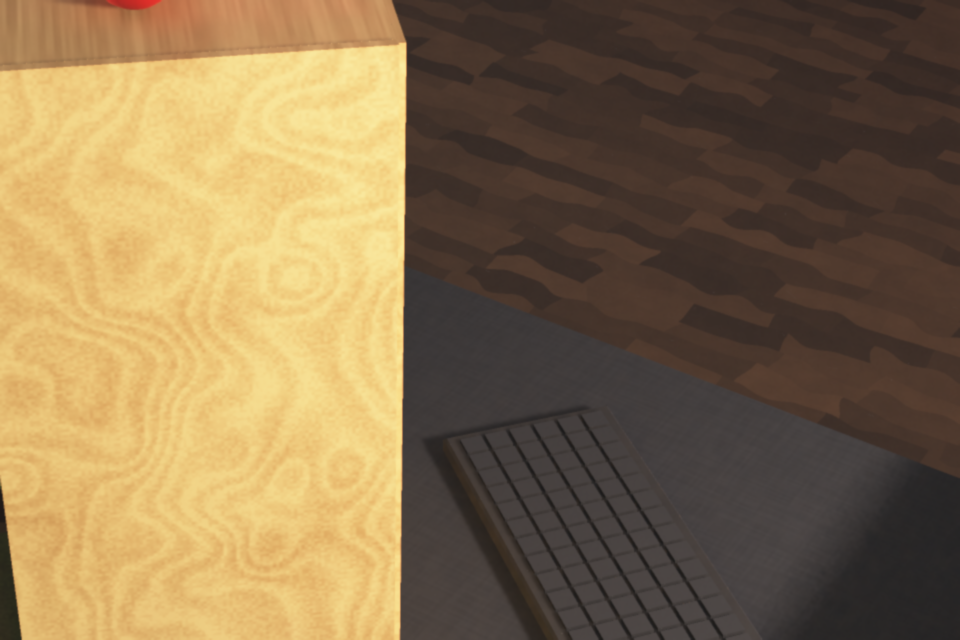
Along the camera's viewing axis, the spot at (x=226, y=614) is 118 cm out.
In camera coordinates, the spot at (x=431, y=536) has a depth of 147 cm.
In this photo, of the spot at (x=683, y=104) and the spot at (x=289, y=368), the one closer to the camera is the spot at (x=289, y=368).
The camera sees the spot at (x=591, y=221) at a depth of 355 cm.
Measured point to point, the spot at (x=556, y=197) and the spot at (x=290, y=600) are 247 cm apart.
